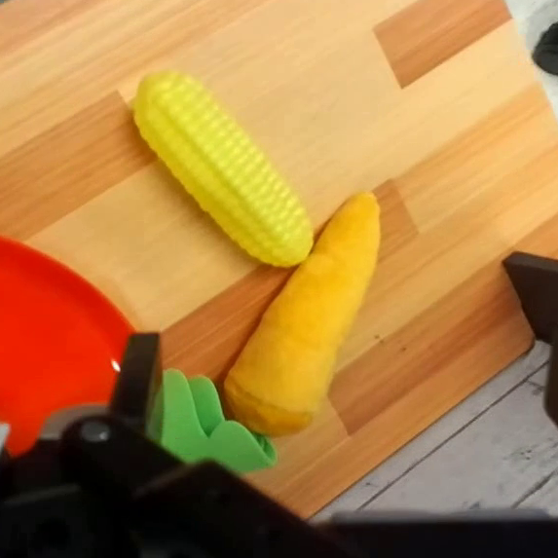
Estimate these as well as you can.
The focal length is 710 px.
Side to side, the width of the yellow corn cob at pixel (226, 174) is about 3.0 cm.
